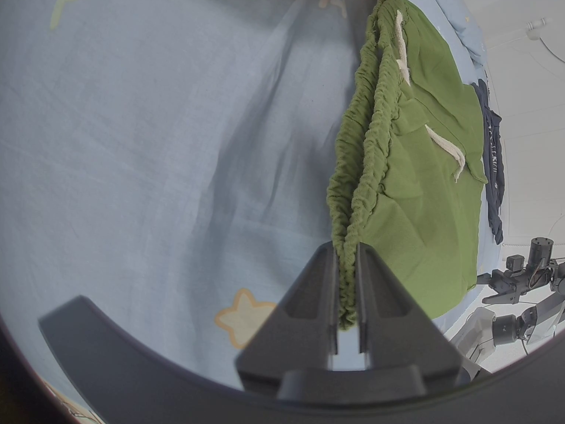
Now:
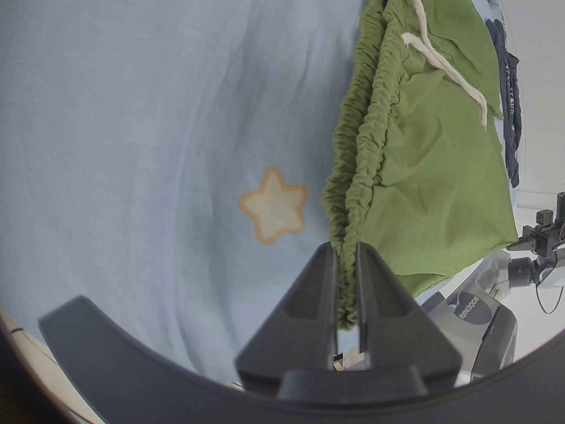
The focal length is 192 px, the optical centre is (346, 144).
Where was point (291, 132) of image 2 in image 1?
[270, 257]
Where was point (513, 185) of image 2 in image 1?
[497, 241]
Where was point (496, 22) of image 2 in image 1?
[480, 82]
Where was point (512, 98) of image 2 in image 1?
[495, 156]
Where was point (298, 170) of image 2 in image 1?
[276, 289]
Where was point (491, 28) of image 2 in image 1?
[475, 92]
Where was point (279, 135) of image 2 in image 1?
[259, 261]
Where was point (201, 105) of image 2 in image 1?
[185, 239]
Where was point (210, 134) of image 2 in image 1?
[195, 265]
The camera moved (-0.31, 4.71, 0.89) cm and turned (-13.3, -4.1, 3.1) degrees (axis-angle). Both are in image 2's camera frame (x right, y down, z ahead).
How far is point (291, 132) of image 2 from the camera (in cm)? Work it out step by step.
Match in image 1: (270, 257)
Lens distortion: too large to triangulate
Depth: about 9.8 cm
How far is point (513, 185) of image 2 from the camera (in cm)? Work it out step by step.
Match in image 1: (497, 241)
Lens distortion: too large to triangulate
Depth: about 56.7 cm
